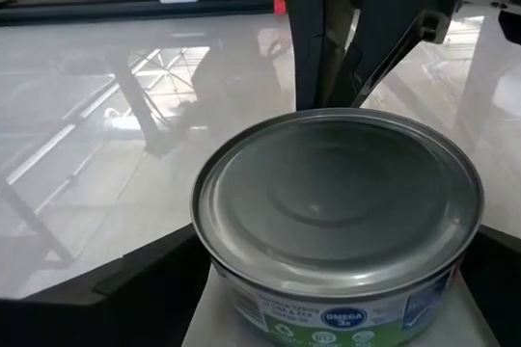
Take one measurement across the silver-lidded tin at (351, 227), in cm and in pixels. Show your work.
Real size ≈ 7.2 cm
Opposite edges: (195, 227), (478, 227)
Size in pixels = 478 - 195 = 283 px
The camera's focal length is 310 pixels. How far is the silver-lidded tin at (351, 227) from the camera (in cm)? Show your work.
Distance from the camera = focal length × real size / size in pixels = 310 × 7.2 / 283 = 7.9 cm
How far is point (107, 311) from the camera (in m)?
0.057
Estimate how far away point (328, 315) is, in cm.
7.4
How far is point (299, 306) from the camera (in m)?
0.073
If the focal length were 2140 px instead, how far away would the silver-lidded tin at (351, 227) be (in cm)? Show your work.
Distance from the camera = focal length × real size / size in pixels = 2140 × 7.2 / 283 = 54.4 cm
